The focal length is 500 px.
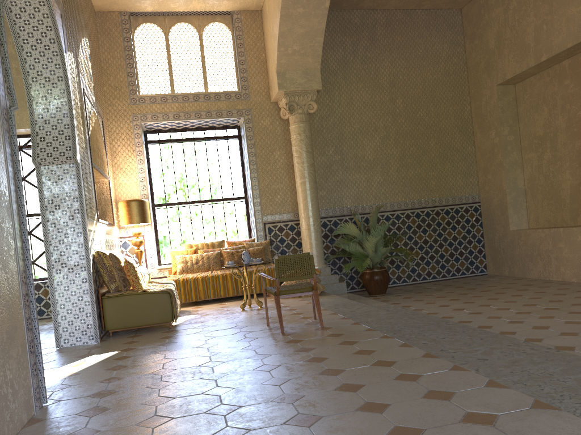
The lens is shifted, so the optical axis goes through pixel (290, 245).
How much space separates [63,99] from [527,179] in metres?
12.2

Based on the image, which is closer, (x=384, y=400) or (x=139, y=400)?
(x=384, y=400)

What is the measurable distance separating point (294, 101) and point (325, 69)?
6.55 feet

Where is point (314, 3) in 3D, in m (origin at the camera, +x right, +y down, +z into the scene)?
(0.57, -5.85, 12.13)

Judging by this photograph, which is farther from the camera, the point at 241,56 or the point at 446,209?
the point at 446,209

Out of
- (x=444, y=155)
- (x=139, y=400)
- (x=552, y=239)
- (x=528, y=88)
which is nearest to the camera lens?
(x=139, y=400)

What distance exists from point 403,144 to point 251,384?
1161 cm

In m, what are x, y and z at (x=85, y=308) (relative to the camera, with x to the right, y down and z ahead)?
(-3.50, 1.09, 8.59)

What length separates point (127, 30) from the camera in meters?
13.5

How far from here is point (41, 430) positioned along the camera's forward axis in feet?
14.7

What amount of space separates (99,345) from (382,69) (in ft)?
37.2

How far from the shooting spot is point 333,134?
14755 millimetres

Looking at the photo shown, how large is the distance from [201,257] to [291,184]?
11.2 ft

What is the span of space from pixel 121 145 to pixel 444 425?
1204 centimetres

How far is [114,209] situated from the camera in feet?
42.2

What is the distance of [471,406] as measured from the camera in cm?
395

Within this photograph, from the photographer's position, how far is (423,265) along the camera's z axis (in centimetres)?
1533

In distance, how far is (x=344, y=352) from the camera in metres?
6.16

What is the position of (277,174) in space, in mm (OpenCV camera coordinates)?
(-366, -2032, 14400)

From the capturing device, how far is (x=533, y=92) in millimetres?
13828

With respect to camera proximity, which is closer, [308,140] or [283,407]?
[283,407]

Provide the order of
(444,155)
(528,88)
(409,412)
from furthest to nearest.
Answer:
(444,155) → (528,88) → (409,412)

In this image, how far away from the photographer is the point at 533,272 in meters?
13.7
